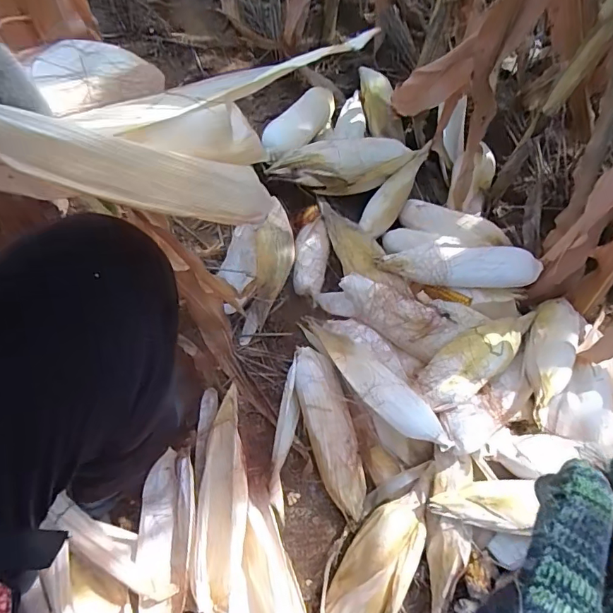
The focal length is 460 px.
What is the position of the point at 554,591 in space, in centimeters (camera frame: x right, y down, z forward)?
(9.1, 10.5, 17.1)

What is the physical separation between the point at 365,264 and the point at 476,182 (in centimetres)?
31.4

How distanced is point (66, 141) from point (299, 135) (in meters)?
0.79

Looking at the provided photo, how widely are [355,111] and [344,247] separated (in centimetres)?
39.8

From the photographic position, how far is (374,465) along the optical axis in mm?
687

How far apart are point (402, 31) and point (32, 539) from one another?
48.92 inches

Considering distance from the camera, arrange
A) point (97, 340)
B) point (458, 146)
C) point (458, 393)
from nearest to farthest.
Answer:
point (97, 340) → point (458, 393) → point (458, 146)

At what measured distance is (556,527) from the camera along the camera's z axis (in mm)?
185

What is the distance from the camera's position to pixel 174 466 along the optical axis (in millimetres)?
620

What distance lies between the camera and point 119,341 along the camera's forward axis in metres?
0.39

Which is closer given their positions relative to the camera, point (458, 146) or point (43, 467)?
point (43, 467)

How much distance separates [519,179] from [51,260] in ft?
3.18

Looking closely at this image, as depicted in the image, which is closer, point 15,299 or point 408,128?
point 15,299

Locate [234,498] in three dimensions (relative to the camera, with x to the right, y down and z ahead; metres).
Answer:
(-0.093, 0.250, 0.605)

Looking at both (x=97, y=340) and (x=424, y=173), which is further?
(x=424, y=173)

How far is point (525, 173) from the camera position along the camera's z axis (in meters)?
1.00

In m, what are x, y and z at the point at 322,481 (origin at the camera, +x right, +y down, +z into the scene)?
(0.024, 0.260, 0.688)

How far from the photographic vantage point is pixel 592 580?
0.17 meters

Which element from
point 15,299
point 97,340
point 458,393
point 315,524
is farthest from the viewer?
point 315,524

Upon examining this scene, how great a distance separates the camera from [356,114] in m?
1.00

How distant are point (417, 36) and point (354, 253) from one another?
28.25 inches

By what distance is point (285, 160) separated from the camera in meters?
0.85

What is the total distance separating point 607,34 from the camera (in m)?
0.60
